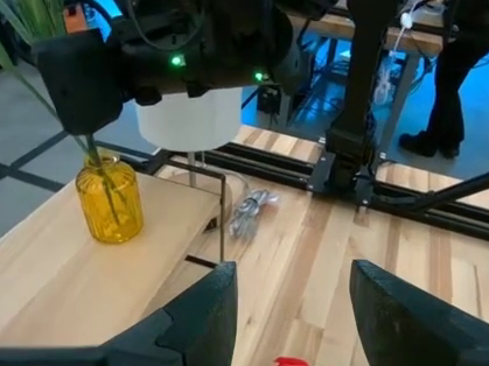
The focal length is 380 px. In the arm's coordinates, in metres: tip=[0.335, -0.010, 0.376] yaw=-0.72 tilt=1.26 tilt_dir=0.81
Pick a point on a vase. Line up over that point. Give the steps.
Vase: pixel (106, 178)
Spot straight below the gripper: below the image
Offset right in the image ≈ -0.154 m
Offset up in the image ≈ 0.248 m
Image right, in the arm's axes = (cos(yaw), sin(yaw)) = (cos(-0.72), sin(-0.72)) = (0.752, -0.659)
Image up, in the arm's axes = (-sin(yaw), cos(yaw)) = (0.659, 0.752)
Move = offset right × image right + offset up × image up = -0.154 × (0.752, -0.659) + 0.248 × (0.659, 0.752) = (0.048, 0.288) m
Goal = tip + move = (0.335, -0.010) + (0.048, 0.288) = (0.383, 0.278) m
Length of the move = √(0.048² + 0.288²) = 0.292 m
Lined up before moving (within 0.02 m)? 0.292 ≥ 0.02, so no
